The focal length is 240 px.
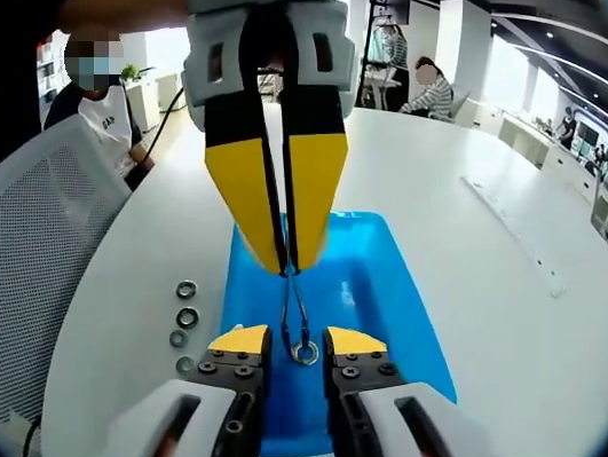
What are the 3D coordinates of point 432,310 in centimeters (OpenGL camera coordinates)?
(11.6, -7.5, -18.8)

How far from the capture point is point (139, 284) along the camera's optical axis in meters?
0.186

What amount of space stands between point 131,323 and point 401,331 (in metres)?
0.215

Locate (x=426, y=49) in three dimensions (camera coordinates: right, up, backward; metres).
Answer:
(2.166, 3.086, -2.959)

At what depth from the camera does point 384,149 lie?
1.478 feet

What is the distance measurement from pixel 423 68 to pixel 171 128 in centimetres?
305.6

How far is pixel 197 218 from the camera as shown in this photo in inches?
10.41

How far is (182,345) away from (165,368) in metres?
0.024

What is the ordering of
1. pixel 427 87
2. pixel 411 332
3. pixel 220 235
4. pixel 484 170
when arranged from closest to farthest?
pixel 411 332, pixel 220 235, pixel 484 170, pixel 427 87

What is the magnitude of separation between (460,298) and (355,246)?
12.2 cm

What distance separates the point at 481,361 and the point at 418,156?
410 millimetres

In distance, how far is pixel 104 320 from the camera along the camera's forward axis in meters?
0.150

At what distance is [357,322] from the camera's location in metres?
0.178

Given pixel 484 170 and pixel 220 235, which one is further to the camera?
pixel 484 170

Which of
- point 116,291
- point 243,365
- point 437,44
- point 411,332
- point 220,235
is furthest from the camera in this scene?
point 437,44

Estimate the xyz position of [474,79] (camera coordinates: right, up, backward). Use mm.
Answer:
(2955, 2510, -2781)

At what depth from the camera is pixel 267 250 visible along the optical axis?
80 mm

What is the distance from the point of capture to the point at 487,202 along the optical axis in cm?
33.5

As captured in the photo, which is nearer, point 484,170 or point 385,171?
point 385,171

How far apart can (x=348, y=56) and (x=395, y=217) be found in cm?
23.4

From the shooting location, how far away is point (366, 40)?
1392 millimetres

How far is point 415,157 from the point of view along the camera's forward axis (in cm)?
43.8

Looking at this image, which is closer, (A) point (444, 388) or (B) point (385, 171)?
(A) point (444, 388)
